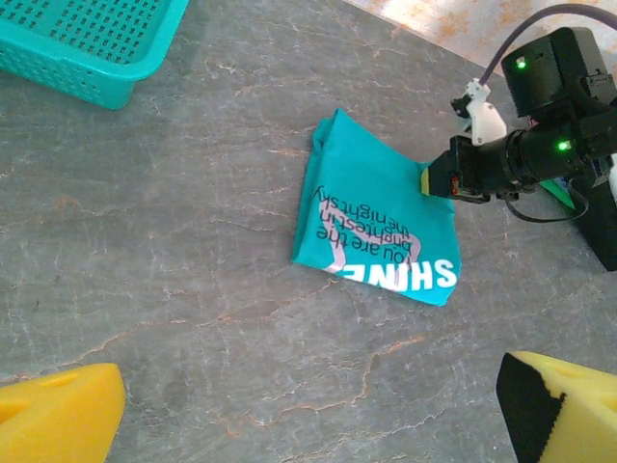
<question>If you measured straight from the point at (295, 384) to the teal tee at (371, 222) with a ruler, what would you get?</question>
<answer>Roughly 191 millimetres in a straight line.</answer>
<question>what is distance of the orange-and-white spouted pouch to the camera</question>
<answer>The camera can't see the orange-and-white spouted pouch from here.</answer>
